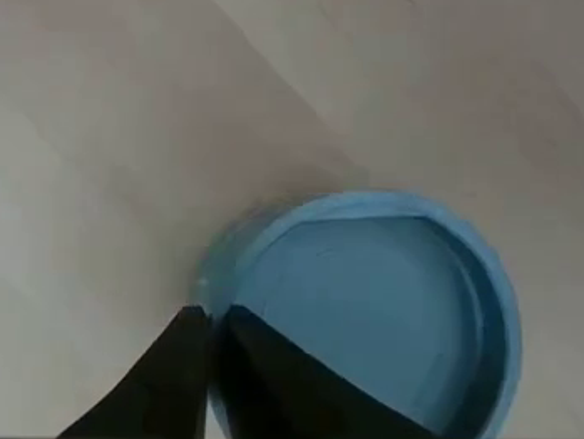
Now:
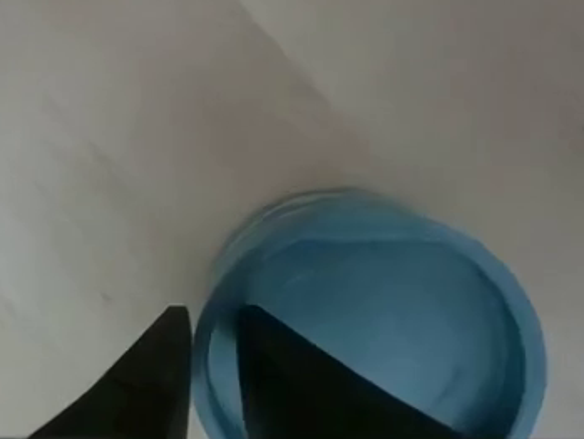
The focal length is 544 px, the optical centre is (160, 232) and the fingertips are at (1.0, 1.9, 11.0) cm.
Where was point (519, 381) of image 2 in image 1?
[499, 368]
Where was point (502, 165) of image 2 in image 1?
[468, 177]
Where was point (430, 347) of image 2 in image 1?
[412, 335]
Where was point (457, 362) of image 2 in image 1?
[439, 350]
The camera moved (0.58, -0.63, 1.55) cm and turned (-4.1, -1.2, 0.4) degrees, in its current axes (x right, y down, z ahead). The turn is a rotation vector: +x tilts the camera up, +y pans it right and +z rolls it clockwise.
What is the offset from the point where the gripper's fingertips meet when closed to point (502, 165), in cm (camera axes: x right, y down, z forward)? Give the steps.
In image 1: (468, 177)
Lens distortion: too large to triangulate
Estimated depth ≈ 11.7 cm
Right of the camera ≈ 7.5 cm
Down from the camera ≈ -1.5 cm
Offset = (right, down, depth) − fingertips = (7.5, -1.5, 11.7) − (1.0, 1.9, 11.0) = (6.5, -3.4, 0.7) cm
Between the fingers? no
